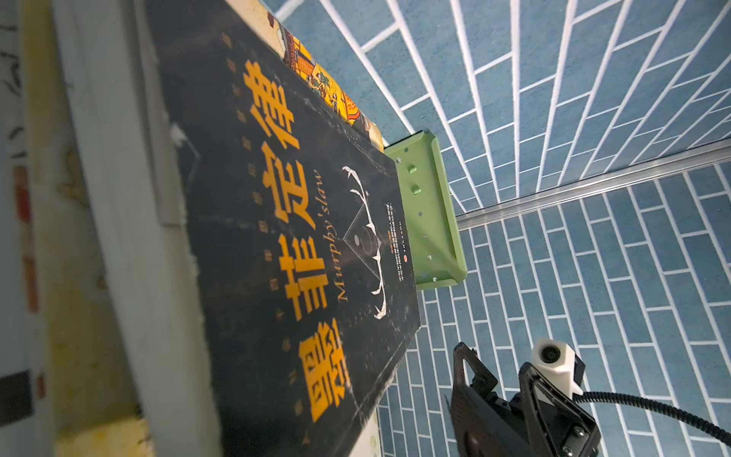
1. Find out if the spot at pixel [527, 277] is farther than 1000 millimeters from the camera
No.
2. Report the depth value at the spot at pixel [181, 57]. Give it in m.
0.06 meters.
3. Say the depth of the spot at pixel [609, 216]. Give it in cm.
57 centimeters.
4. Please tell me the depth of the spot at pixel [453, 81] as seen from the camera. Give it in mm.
280 millimeters.
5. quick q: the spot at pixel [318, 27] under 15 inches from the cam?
Yes.
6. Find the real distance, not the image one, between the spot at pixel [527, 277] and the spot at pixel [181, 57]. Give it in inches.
30 inches.
